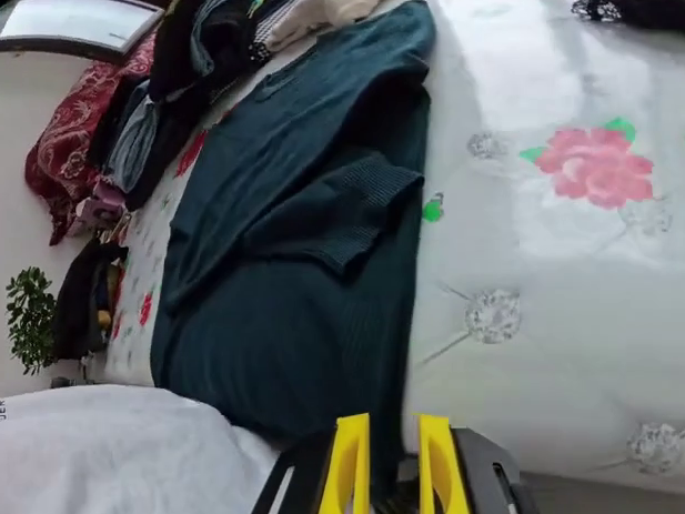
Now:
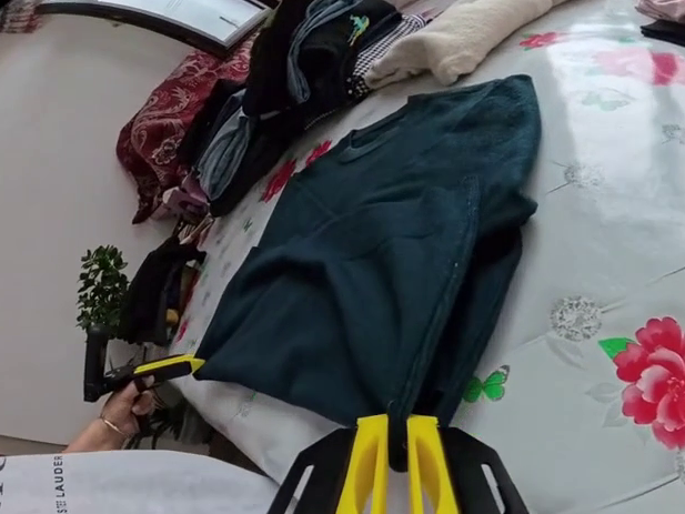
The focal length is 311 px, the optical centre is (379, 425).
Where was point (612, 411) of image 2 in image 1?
[547, 198]
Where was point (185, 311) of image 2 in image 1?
[116, 308]
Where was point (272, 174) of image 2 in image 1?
[183, 152]
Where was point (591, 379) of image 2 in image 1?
[519, 183]
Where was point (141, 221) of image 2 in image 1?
[57, 242]
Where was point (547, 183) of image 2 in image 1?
[446, 69]
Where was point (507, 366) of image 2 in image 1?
[440, 194]
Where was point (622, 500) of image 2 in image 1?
[585, 259]
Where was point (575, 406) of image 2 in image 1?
[512, 202]
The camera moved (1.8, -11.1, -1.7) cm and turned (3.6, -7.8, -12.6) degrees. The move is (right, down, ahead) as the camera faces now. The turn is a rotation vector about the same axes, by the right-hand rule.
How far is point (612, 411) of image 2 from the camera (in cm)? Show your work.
Same point in image 1: (547, 198)
Lens distortion: too large to triangulate
Estimated depth ≈ 17.4 cm
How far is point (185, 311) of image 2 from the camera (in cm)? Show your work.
Same point in image 1: (116, 308)
Lens distortion: too large to triangulate
Estimated depth ≈ 98.2 cm
